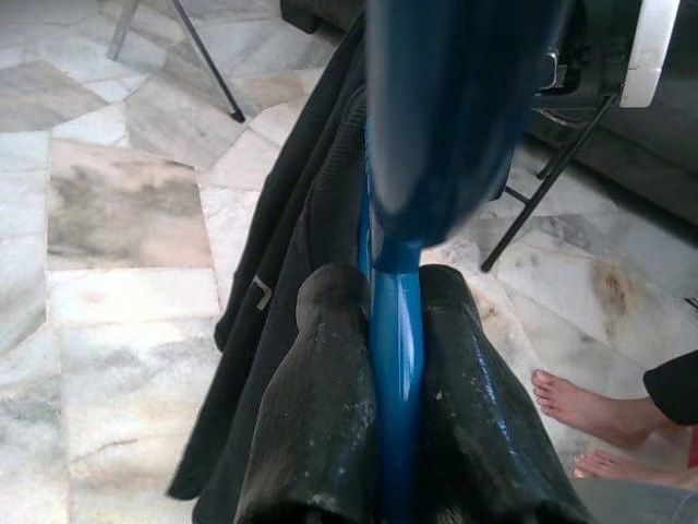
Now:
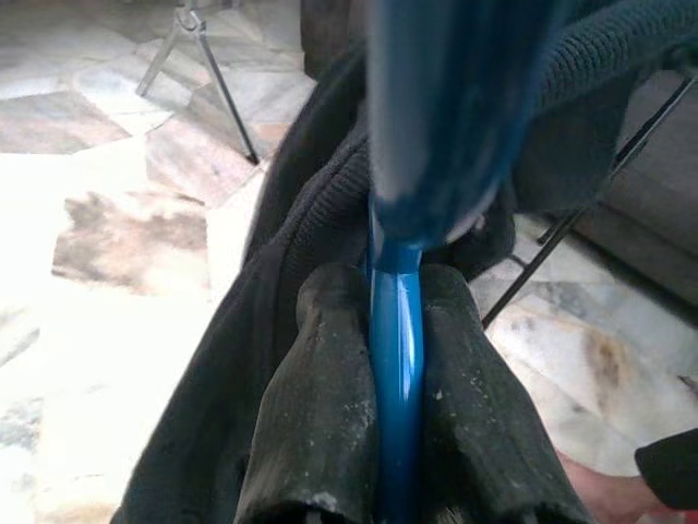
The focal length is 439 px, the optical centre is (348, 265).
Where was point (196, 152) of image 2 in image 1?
[179, 114]
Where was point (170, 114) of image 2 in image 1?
[147, 76]
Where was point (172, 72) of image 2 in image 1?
[143, 31]
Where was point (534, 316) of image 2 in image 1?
[539, 251]
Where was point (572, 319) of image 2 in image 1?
[576, 251]
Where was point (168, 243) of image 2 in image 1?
[162, 212]
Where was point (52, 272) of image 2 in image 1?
[49, 252]
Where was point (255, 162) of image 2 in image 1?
[241, 119]
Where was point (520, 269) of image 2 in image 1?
[522, 205]
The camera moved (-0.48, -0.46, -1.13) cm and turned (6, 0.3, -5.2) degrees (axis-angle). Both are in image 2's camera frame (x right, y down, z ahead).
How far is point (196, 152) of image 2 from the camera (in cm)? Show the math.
In image 1: (179, 114)
Lens distortion: small
With the camera's turn undone = (179, 114) rotated by (-6, -0.3, 5.2) degrees = (194, 149)
Shift in y = 149 - 152 = -3 px, too small to triangulate
Estimated depth: about 112.9 cm
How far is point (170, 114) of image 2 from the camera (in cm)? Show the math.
In image 1: (147, 76)
Lens distortion: small
With the camera's turn undone = (147, 76) rotated by (-6, -0.3, 5.2) degrees = (168, 111)
Shift in y = 111 - 114 = -3 px, too small to triangulate
Estimated depth: about 119.6 cm
